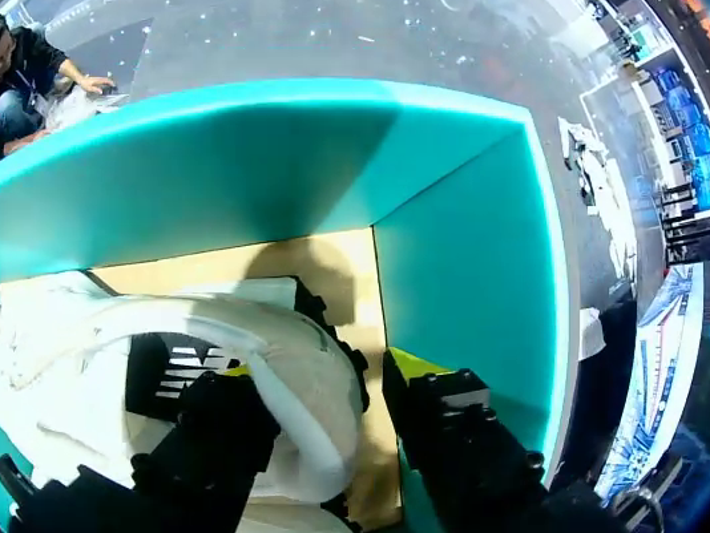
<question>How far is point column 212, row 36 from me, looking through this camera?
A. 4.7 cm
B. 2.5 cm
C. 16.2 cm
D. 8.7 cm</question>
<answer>C. 16.2 cm</answer>
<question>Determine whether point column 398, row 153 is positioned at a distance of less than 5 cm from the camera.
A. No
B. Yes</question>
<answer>A. No</answer>
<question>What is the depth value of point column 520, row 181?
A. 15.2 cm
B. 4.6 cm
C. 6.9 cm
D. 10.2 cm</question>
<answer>C. 6.9 cm</answer>
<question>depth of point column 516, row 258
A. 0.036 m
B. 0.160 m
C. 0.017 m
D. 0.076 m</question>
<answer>D. 0.076 m</answer>
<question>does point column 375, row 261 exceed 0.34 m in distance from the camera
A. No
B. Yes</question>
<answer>A. No</answer>
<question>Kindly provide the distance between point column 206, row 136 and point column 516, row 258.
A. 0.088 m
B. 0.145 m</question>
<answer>A. 0.088 m</answer>
